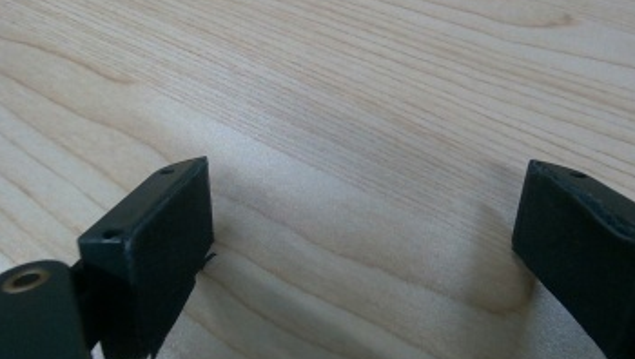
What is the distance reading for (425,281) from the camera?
98 mm

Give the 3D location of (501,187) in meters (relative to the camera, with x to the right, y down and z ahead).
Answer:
(0.051, 0.002, 0.109)

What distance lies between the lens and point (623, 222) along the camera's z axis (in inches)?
2.46

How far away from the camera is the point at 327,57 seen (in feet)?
0.425

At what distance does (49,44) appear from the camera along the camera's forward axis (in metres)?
0.134

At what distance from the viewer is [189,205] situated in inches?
3.15

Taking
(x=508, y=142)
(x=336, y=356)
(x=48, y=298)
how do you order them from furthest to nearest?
(x=508, y=142), (x=336, y=356), (x=48, y=298)

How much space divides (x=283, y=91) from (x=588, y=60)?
0.101m

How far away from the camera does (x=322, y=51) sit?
5.14 inches

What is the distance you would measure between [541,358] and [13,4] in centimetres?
20.1

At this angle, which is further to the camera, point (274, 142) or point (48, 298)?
point (274, 142)

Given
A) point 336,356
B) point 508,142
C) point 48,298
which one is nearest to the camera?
point 48,298

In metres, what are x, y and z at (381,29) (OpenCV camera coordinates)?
(0.022, -0.052, 0.134)

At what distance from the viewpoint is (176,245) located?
0.248 feet

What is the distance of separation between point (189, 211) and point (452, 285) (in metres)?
0.065

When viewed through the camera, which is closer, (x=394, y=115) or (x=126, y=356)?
(x=126, y=356)

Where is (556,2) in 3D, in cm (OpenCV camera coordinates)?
(8.7, -6.4, 13.8)

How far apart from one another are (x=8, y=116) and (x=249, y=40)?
7.9 centimetres

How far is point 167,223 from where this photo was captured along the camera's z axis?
7.2 centimetres

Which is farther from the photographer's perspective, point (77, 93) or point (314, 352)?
point (77, 93)

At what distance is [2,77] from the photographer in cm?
12.9

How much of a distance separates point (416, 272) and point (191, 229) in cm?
5.5
